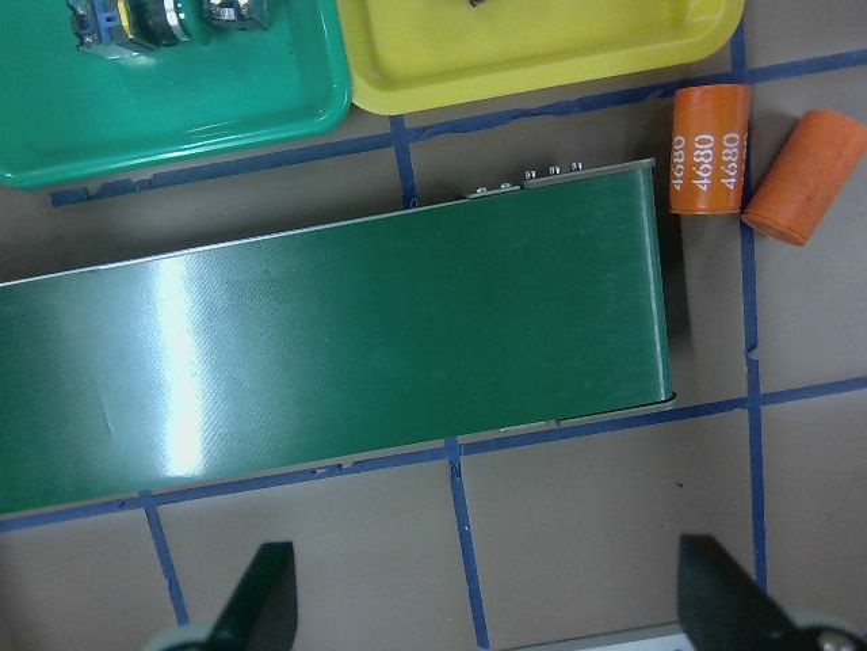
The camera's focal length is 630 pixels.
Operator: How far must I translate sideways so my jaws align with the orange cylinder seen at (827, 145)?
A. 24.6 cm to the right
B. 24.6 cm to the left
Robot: A
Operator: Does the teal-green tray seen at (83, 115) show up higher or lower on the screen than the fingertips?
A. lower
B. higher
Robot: B
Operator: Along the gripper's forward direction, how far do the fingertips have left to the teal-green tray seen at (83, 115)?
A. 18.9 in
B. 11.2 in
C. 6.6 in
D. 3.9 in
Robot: B
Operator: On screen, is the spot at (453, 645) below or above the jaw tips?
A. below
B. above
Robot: A
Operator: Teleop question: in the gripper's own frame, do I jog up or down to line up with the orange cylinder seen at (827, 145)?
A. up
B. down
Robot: A
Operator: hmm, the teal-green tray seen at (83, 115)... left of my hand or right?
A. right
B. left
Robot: B
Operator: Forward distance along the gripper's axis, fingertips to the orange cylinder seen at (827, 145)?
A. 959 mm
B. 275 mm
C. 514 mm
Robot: B
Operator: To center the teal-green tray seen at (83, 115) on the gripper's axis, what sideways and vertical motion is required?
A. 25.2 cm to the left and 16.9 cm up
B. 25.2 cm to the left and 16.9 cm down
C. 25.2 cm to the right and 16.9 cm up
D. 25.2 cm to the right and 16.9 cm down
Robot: A
